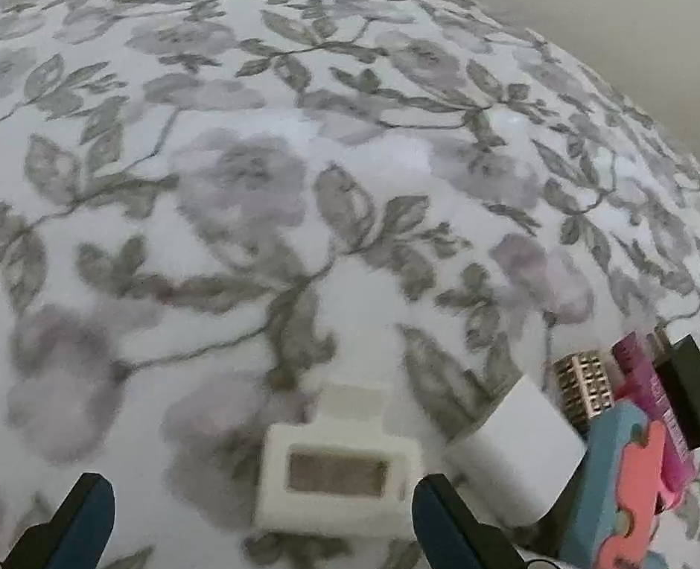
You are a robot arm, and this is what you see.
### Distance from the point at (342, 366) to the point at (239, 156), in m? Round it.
0.11m

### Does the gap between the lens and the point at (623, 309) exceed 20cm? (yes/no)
yes

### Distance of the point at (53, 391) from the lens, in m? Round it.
0.14m

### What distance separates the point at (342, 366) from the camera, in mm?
174mm

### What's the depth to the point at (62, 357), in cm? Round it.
15cm

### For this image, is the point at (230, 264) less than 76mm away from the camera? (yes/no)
no

